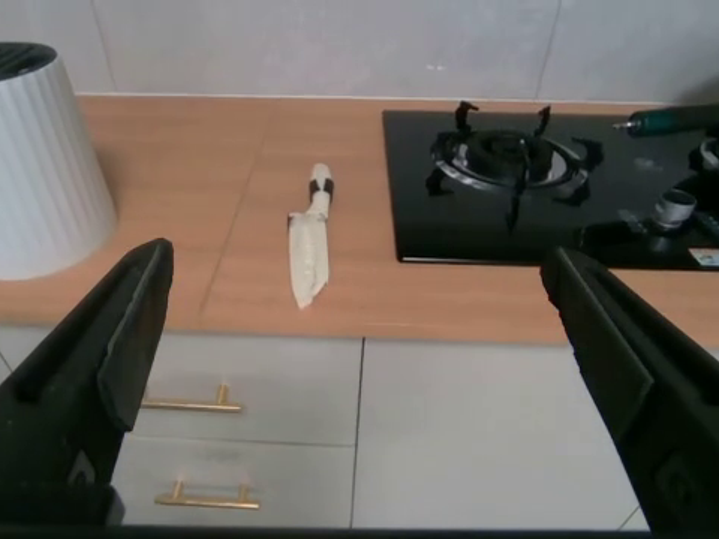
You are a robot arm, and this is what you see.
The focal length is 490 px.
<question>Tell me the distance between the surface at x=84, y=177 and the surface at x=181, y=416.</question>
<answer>11.6 inches</answer>
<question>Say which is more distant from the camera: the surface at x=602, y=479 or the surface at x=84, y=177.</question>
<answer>The surface at x=602, y=479</answer>
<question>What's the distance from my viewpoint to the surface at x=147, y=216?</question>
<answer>22.6 inches</answer>
